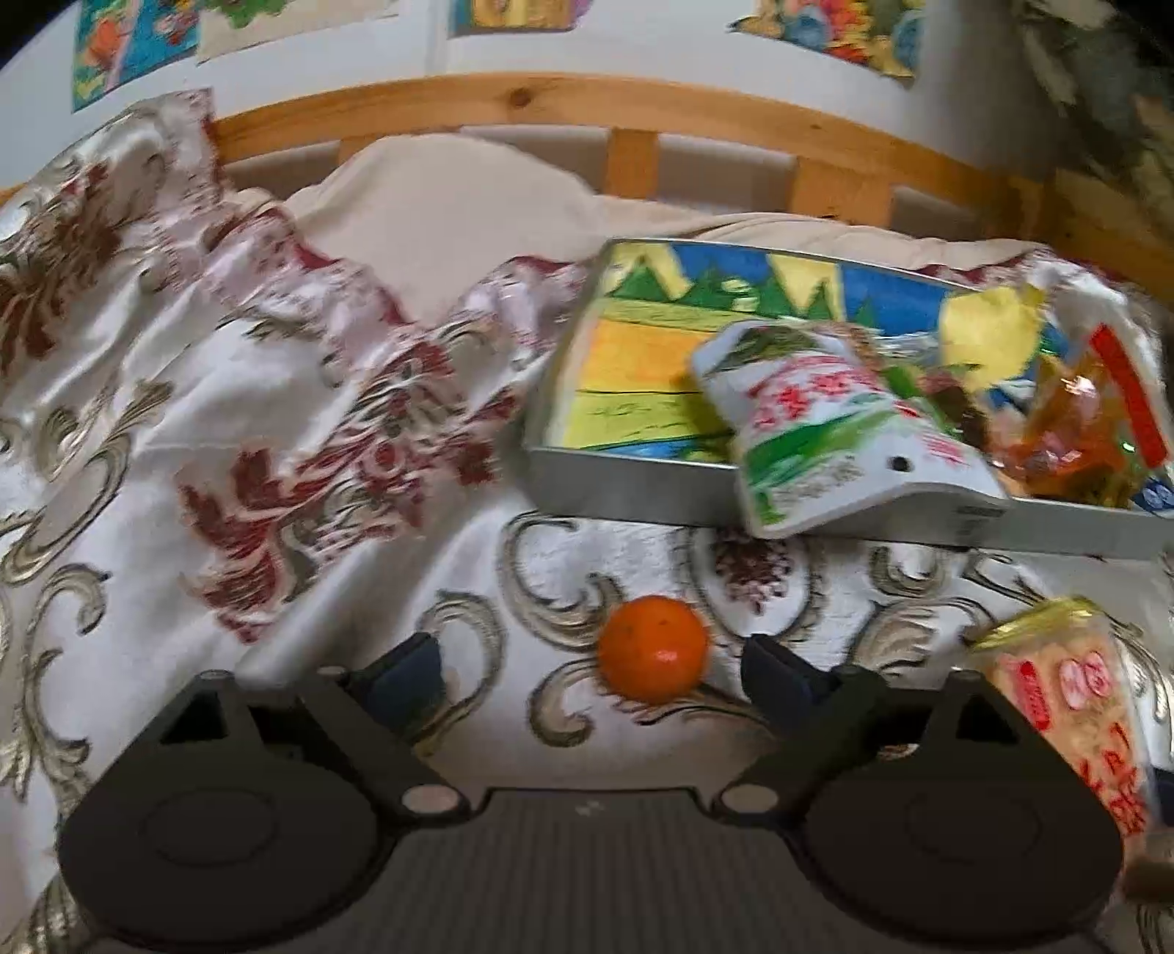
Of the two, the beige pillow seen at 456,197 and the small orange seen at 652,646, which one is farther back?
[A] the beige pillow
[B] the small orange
[A] the beige pillow
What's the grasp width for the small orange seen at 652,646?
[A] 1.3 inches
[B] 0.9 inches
[A] 1.3 inches
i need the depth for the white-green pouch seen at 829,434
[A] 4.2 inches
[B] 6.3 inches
[B] 6.3 inches
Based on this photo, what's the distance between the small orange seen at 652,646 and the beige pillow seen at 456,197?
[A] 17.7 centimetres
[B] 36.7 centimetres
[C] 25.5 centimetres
[B] 36.7 centimetres
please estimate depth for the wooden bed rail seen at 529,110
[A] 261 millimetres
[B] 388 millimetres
[B] 388 millimetres
